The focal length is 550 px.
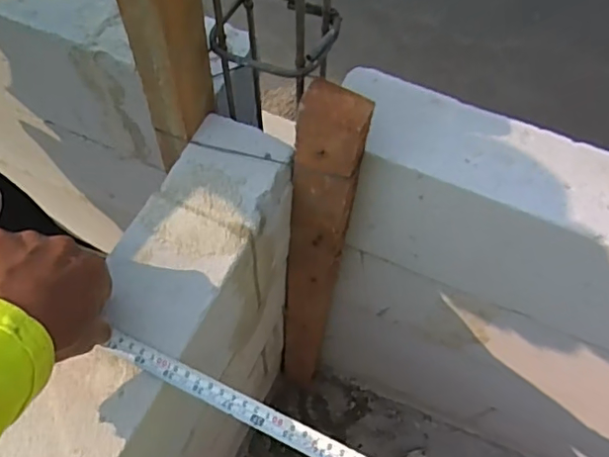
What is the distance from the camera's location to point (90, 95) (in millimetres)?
642

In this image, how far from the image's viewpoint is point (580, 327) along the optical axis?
0.62 m

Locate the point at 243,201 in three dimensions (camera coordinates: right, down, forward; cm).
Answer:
(-5.4, -2.4, 49.1)

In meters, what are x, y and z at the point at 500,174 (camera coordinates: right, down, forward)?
(0.180, -0.050, 0.506)

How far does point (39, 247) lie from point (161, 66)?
168 millimetres

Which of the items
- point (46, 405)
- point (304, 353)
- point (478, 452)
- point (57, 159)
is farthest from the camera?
point (478, 452)

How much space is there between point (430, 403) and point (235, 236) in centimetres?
83.7

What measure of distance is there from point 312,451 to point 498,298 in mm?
338

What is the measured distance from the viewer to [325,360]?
125.4cm

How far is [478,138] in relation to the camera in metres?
0.53

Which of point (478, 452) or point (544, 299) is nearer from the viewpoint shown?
point (544, 299)

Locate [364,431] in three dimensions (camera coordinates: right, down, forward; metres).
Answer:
(0.135, 0.458, 1.240)

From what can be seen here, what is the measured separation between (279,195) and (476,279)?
26.5 cm

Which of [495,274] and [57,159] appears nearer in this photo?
[495,274]

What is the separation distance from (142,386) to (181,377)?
2.9 cm

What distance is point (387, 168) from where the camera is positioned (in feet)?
1.71

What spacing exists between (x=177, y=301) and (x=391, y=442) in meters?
0.93

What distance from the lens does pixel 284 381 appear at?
1259 mm

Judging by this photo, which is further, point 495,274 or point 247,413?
point 495,274

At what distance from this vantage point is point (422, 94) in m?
0.55

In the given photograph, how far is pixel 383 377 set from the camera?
119.6 centimetres

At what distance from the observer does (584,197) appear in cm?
50.6

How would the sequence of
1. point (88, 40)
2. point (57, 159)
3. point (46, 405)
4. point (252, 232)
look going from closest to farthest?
point (46, 405) < point (252, 232) < point (88, 40) < point (57, 159)
